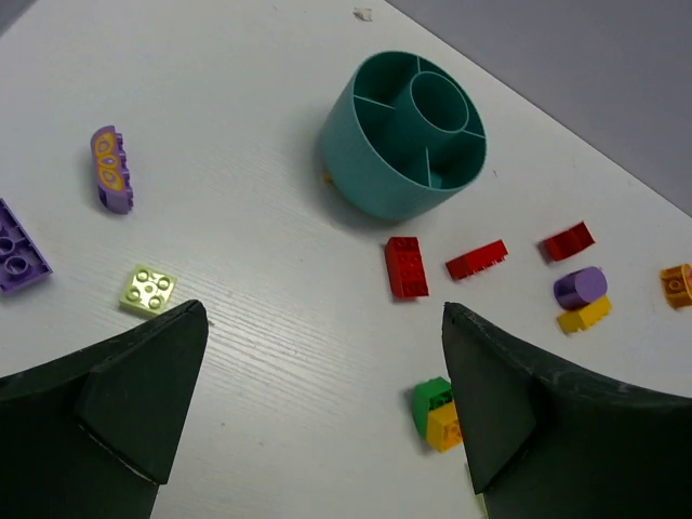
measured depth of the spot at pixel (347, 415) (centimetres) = 37
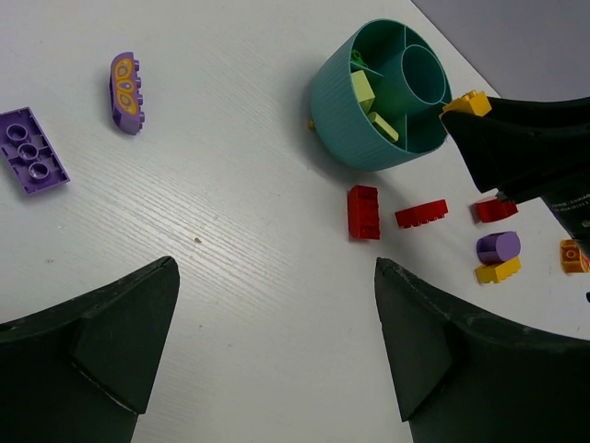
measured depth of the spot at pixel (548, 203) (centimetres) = 31
